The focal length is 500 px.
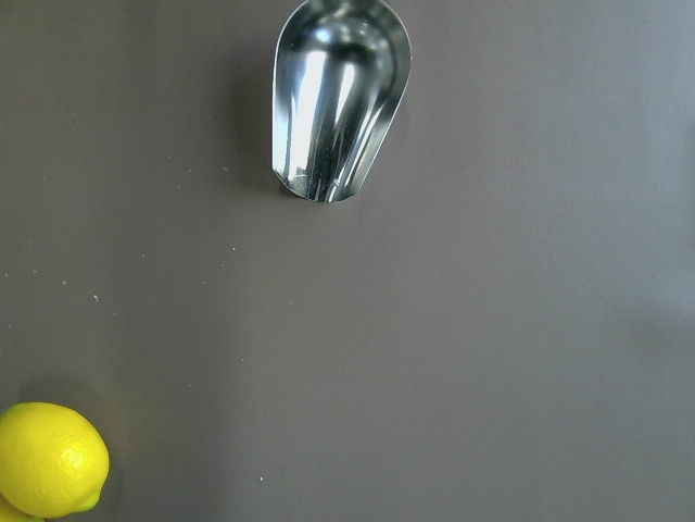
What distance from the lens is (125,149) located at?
1.284 ft

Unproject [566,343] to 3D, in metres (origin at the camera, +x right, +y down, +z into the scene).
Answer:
(0.173, 0.066, 0.399)

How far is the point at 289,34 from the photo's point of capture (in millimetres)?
356

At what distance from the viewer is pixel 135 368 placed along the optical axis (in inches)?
15.36

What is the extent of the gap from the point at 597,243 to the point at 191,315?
0.326 m

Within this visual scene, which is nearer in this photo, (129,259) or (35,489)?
(35,489)

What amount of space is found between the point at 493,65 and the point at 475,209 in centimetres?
11.5

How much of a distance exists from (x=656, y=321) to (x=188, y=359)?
372mm

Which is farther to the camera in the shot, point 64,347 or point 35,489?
point 64,347

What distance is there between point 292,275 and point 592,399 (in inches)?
10.13

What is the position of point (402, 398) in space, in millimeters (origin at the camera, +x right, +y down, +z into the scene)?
(42, 109, 395)

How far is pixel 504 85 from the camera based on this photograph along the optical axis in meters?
0.399

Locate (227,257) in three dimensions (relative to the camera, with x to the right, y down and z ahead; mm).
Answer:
(-95, -2, 393)

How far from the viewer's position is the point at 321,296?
394mm

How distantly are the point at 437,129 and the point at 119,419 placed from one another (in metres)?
0.335

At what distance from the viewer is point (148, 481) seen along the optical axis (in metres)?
0.390

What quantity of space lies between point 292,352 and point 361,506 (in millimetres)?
132

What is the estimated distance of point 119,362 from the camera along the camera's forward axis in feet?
1.279

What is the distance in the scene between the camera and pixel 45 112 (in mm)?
390

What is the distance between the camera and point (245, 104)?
394 mm
